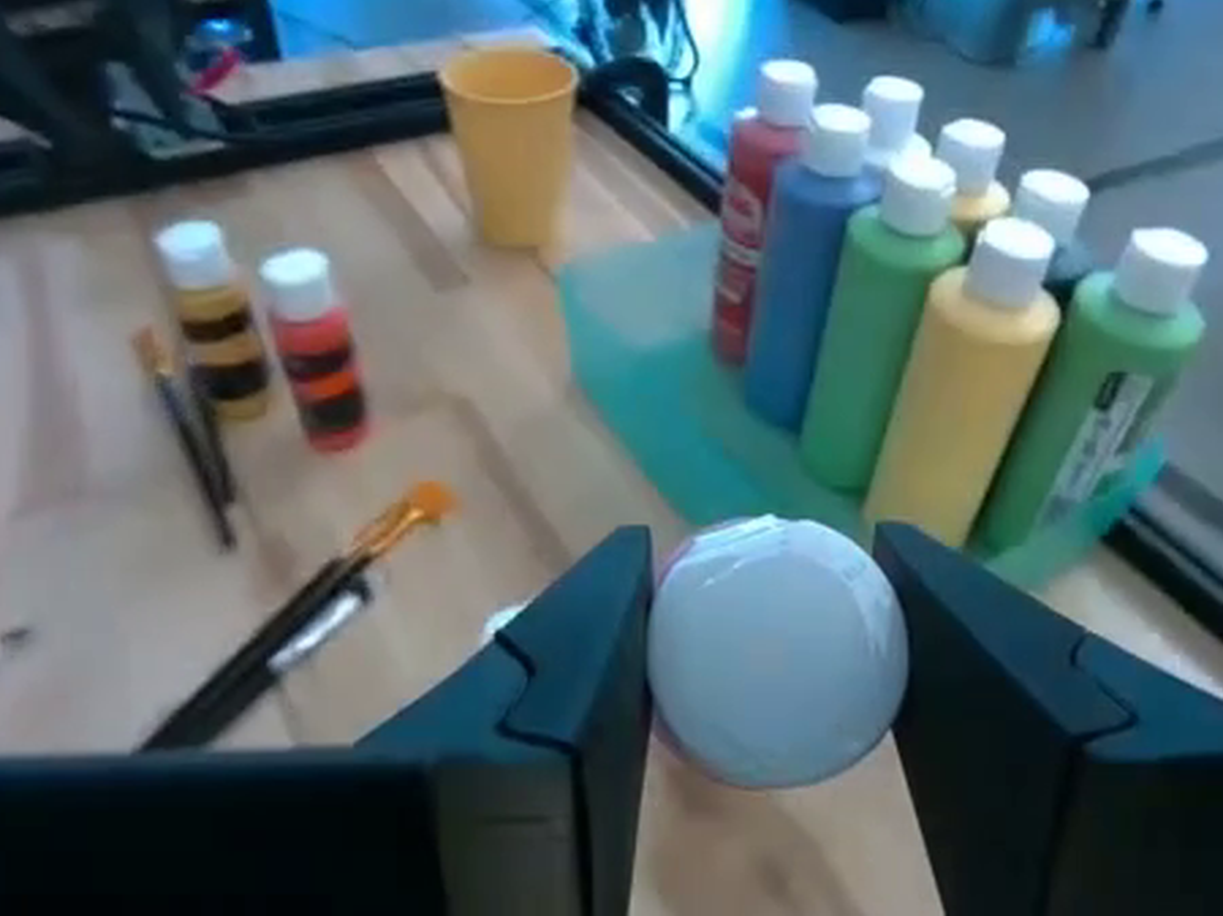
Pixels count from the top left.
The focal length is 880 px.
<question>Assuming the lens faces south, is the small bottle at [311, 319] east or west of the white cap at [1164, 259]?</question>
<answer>east</answer>
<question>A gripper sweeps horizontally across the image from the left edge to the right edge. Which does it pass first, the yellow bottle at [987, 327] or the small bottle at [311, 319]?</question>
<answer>the small bottle</answer>
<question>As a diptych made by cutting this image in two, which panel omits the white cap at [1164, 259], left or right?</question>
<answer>left</answer>
